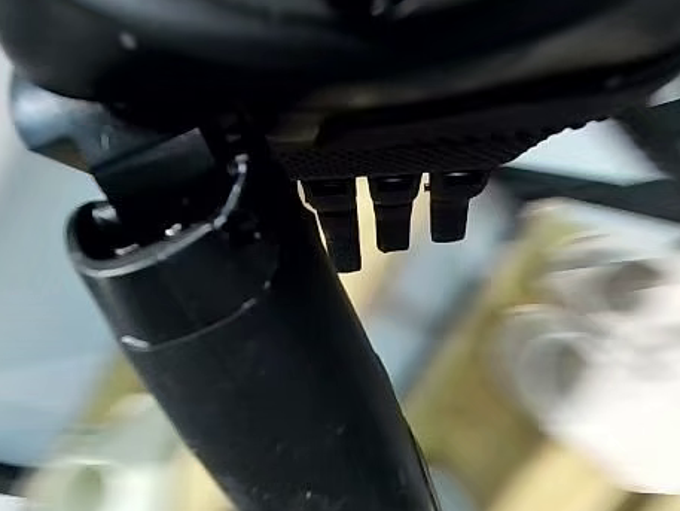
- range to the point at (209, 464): 75 millimeters.
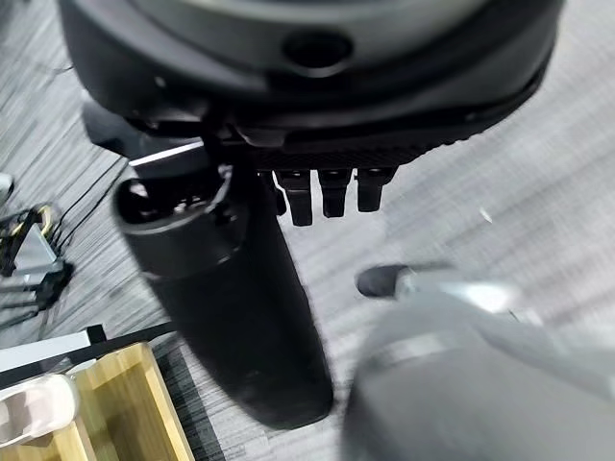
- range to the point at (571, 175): 494 millimeters.
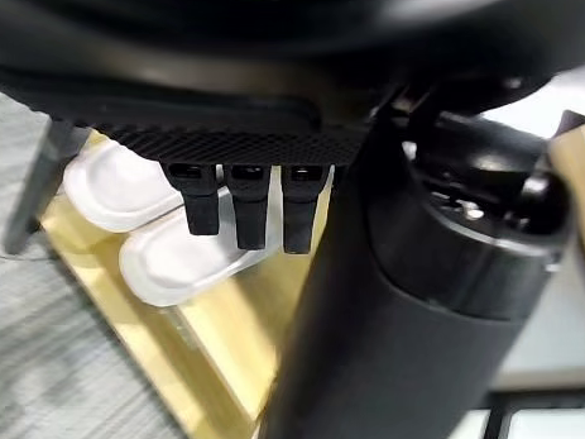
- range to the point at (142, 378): 602 millimeters.
